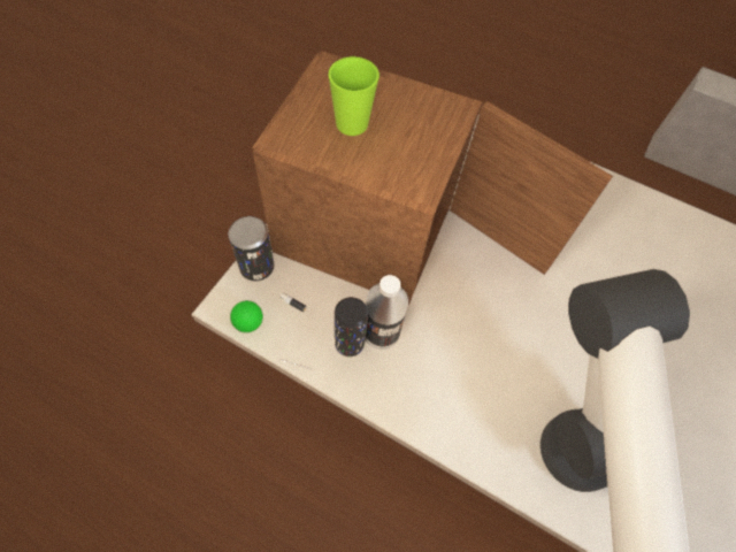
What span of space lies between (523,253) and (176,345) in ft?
4.267

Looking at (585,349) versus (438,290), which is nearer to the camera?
(585,349)

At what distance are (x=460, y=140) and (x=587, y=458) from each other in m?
0.485

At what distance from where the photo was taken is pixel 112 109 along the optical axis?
7.814 feet

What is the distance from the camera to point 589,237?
1.092m

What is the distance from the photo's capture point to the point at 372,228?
2.740 ft

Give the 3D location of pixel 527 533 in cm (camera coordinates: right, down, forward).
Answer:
(47.7, 77.0, 164.7)

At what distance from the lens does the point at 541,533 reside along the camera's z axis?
5.412 feet

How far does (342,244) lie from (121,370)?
1259 millimetres

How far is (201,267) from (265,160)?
132.3 centimetres

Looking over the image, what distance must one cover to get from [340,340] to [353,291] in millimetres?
142

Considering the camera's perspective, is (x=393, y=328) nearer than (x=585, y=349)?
No

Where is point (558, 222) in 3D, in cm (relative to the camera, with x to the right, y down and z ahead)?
(31.8, -9.0, 92.1)

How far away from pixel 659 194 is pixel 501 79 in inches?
63.93

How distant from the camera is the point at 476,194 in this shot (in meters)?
1.013

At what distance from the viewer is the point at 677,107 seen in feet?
7.208

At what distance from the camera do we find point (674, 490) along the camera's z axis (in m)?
0.579

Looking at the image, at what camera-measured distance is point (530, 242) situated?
1.002 meters

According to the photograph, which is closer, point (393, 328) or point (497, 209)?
point (393, 328)

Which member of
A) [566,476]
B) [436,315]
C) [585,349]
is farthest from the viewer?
[436,315]

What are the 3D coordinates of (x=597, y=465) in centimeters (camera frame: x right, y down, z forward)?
(30.9, 25.5, 74.3)

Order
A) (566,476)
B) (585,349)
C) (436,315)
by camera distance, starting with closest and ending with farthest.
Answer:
(585,349)
(566,476)
(436,315)

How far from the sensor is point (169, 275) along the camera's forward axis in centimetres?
200.3
